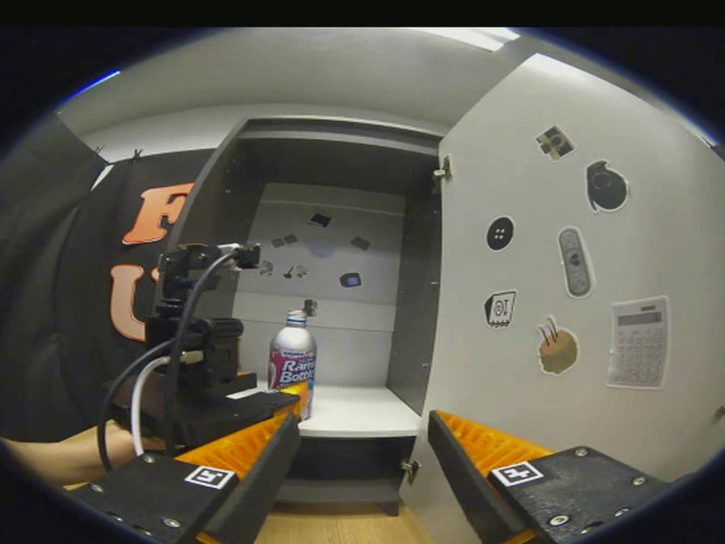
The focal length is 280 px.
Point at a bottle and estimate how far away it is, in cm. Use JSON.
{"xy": [293, 343], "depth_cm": 41.2}
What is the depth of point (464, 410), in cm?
27.9
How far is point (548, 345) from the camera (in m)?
0.174
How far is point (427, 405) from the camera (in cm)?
38.4
